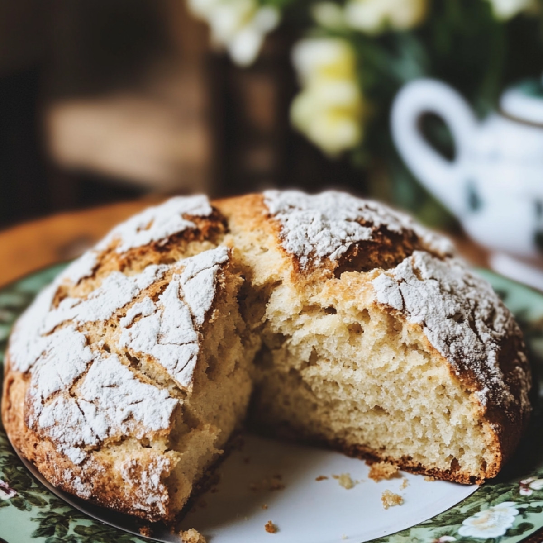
[INFO] the teapot handle - width: 4 cm
[INFO] the bread crumb on plate near (383,471) depth (from camera): 41 cm
[INFO] real distance the teapot handle near (419,146) to the bread crumb on plate near (383,471): 21 cm
